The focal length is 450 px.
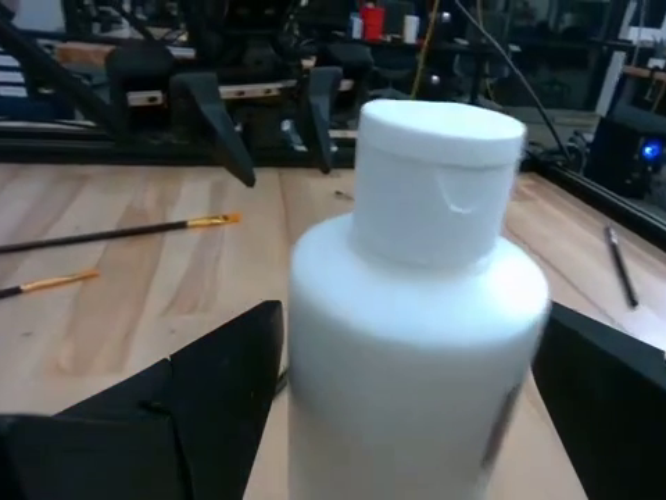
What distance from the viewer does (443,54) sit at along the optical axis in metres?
4.194

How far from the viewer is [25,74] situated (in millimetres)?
1452

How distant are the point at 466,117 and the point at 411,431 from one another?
54mm

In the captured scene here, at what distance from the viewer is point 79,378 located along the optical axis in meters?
0.238

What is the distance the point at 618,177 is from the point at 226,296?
336.1cm

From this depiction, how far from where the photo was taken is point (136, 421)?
58mm

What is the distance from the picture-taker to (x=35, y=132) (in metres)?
0.528

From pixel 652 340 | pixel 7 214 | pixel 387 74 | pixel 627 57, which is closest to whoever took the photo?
pixel 652 340

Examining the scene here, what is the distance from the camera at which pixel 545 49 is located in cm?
451.8

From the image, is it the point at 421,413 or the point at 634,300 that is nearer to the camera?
the point at 421,413

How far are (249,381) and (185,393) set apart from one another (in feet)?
0.068

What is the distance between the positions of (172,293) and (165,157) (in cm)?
26.4

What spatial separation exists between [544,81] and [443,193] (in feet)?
17.776

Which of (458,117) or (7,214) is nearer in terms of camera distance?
(458,117)

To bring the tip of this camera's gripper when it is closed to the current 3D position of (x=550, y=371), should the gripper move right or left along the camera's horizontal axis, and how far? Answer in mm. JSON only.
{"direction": "right", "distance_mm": 25}

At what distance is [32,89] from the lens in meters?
1.468

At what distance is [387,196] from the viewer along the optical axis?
0.230 ft

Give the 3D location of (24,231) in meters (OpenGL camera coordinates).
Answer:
(-0.237, 0.015, -0.368)

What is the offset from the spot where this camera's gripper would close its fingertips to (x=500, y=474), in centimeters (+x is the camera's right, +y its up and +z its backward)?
(5.5, -8.3, -8.8)

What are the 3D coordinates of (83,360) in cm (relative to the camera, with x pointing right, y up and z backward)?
(-13.0, -5.8, -24.8)

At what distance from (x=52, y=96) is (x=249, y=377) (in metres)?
1.724

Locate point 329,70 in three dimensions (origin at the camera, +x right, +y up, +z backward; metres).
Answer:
(-0.002, 0.132, -0.332)

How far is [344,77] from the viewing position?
347 millimetres

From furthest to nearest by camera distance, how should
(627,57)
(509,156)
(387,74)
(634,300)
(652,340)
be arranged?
(387,74) > (627,57) > (634,300) > (652,340) > (509,156)

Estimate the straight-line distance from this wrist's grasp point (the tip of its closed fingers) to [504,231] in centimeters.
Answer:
34.7

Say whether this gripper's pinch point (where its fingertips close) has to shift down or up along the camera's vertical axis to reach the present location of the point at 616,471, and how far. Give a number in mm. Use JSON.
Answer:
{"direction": "down", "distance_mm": 20}

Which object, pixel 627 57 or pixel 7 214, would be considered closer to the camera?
pixel 7 214
